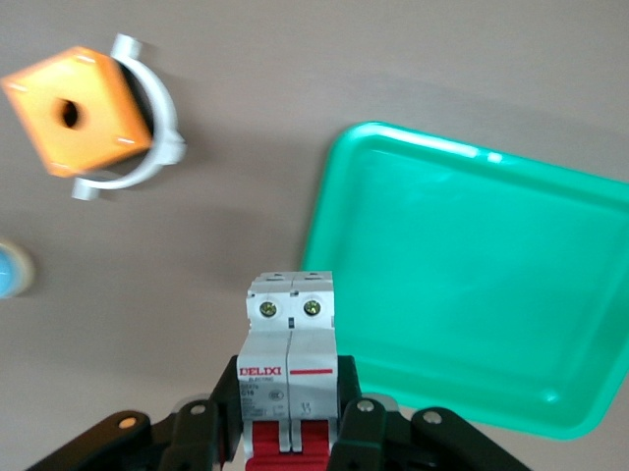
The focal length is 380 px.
[INFO] Euclidean distance the circuit breaker @ [290, 367] to the point at [397, 131]: 24.1 cm
[INFO] range to the point at [216, 346]: 40.8 cm
[INFO] farther of the point at [158, 375] and the circuit breaker @ [290, 367]: The point at [158, 375]
